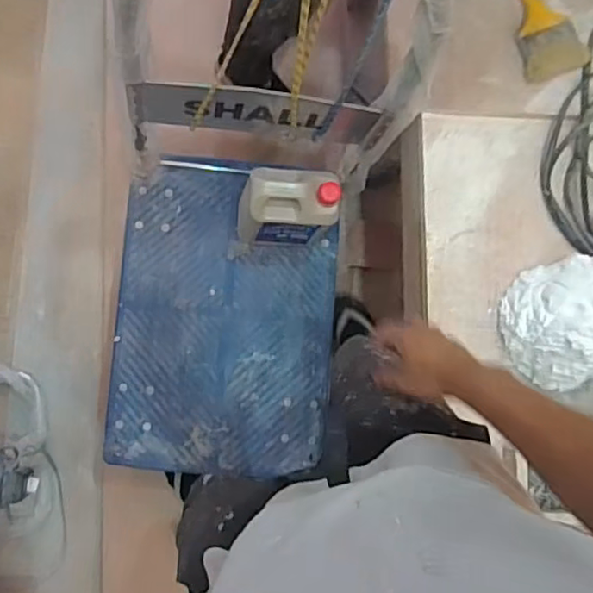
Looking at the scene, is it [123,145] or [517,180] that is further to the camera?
[123,145]

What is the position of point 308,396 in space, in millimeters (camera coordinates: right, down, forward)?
(12, 228, 1367)

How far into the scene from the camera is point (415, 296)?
1.142 m

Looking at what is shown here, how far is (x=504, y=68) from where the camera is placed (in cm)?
112.1

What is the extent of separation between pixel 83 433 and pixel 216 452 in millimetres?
354

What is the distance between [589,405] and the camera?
1.130 meters

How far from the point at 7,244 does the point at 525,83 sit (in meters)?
1.142

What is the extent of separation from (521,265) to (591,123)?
0.272 metres

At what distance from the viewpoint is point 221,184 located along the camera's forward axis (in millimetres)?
1370

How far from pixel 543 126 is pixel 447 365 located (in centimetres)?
64.7

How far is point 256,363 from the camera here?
1.338 metres

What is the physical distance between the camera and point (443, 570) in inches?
12.38

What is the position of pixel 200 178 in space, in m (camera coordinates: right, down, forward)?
(-0.228, -0.255, 1.358)

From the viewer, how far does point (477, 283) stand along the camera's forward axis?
3.626ft

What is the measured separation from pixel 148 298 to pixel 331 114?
0.543 meters

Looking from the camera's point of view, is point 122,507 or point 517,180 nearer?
point 517,180

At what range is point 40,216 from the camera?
1436 mm

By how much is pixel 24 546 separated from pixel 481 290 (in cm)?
108.7

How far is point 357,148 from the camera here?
1183mm

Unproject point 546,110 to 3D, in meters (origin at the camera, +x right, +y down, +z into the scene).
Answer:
(0.408, -0.310, 1.146)
